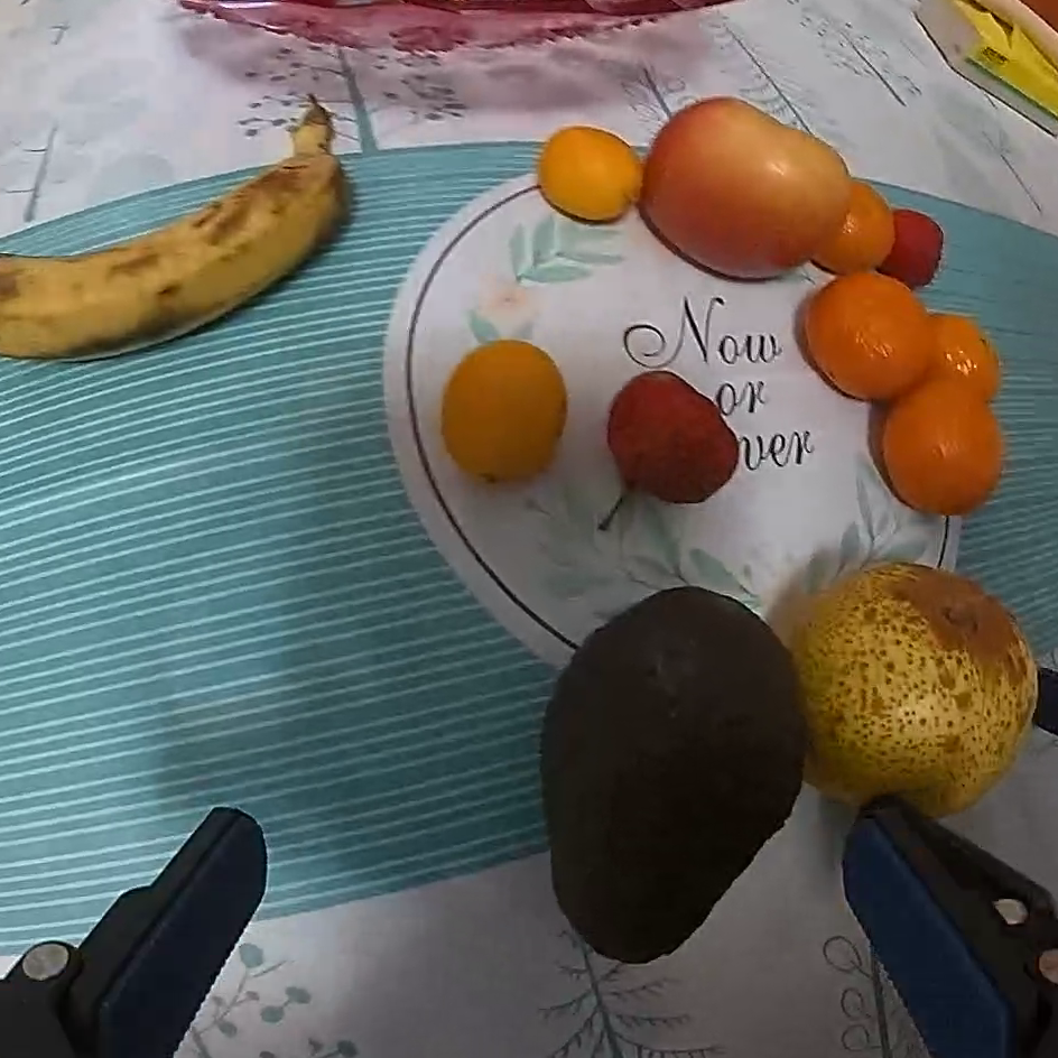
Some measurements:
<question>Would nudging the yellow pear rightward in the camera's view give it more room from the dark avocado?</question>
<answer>yes</answer>
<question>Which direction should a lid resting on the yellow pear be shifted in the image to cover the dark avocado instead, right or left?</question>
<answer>left</answer>
